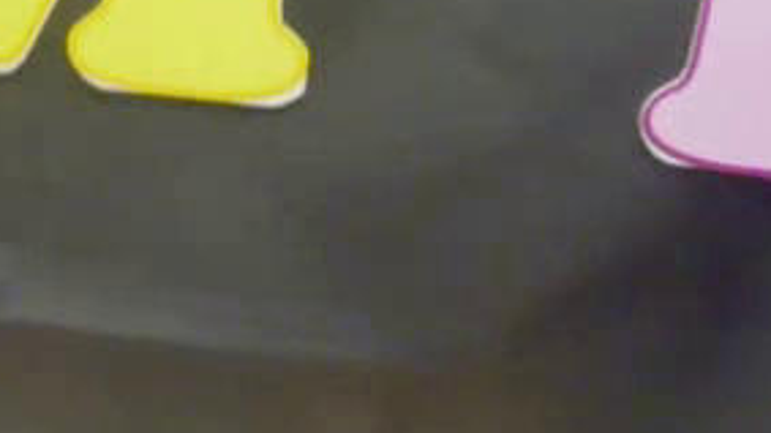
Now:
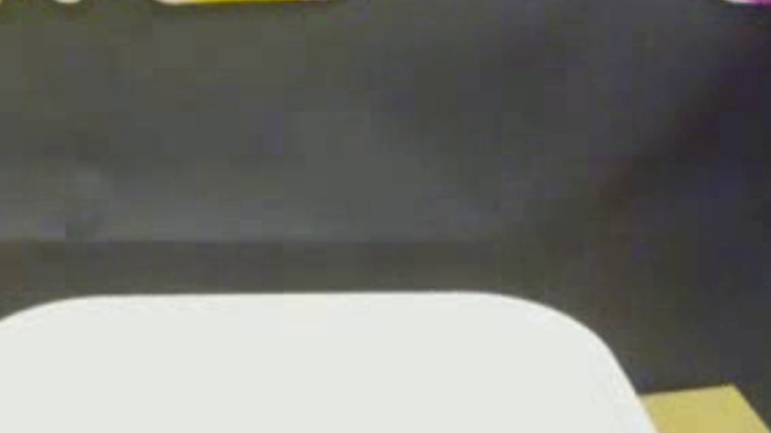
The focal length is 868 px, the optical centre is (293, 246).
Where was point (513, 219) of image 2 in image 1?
[411, 347]
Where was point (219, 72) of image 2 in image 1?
[142, 166]
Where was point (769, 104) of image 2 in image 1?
[682, 257]
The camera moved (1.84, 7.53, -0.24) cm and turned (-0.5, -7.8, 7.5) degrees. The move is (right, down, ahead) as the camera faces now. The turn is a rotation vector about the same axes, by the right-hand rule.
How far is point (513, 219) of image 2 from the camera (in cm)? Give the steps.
In image 1: (411, 347)
Lens distortion: too large to triangulate
Depth ≈ 59.2 cm
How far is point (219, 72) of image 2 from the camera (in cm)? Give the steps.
In image 1: (142, 166)
Lens distortion: too large to triangulate
Depth ≈ 56.6 cm
